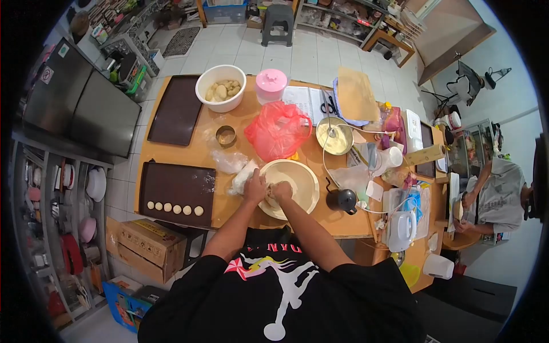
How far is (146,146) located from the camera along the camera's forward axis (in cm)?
64.6

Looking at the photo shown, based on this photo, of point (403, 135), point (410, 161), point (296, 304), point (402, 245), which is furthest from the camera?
point (403, 135)

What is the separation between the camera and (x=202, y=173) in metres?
0.678

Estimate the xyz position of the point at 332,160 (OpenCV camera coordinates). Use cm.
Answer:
(22.9, -7.3, 72.2)

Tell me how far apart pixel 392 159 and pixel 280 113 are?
1.680 ft

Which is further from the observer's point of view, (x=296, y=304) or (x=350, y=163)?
(x=350, y=163)

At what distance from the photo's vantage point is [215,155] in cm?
63.9

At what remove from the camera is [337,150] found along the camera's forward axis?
0.718 m

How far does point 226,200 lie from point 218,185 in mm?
66

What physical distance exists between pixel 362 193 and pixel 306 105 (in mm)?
478

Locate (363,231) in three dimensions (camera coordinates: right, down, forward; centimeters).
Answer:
(39.7, 24.9, 72.6)

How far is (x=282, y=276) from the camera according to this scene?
28.2cm

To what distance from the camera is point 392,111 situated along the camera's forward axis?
2.269 ft

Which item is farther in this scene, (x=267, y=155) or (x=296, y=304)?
(x=267, y=155)

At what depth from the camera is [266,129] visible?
24.57 inches

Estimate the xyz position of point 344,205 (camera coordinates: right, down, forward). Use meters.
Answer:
(0.248, 0.104, 0.622)

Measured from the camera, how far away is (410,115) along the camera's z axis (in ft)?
2.424

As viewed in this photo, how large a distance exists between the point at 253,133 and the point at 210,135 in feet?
0.665

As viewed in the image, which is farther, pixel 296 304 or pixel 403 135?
pixel 403 135

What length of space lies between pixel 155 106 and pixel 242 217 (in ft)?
2.325

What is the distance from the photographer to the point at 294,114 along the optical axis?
70.8 cm

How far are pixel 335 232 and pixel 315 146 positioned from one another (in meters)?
0.397

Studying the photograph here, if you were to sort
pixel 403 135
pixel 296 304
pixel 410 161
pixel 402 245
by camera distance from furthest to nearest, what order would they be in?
pixel 403 135 → pixel 410 161 → pixel 402 245 → pixel 296 304
